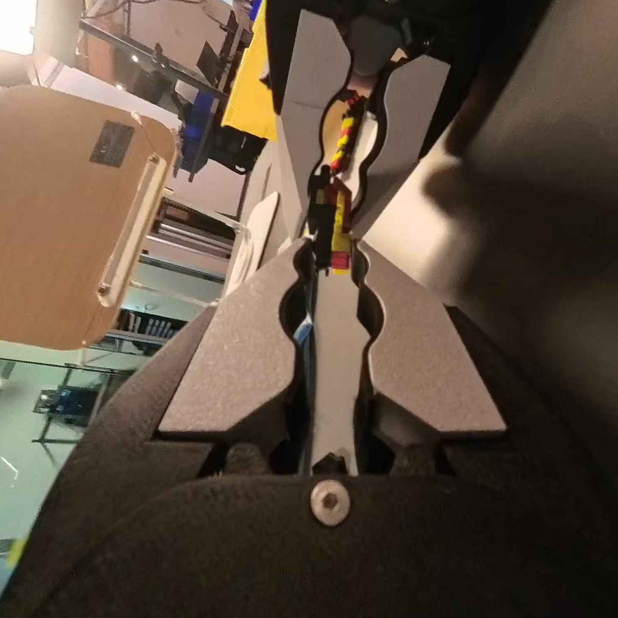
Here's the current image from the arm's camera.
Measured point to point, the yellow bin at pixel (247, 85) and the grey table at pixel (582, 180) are 37 cm apart.
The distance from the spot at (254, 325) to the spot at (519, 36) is 18 cm.
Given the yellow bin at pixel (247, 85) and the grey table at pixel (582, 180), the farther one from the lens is the yellow bin.
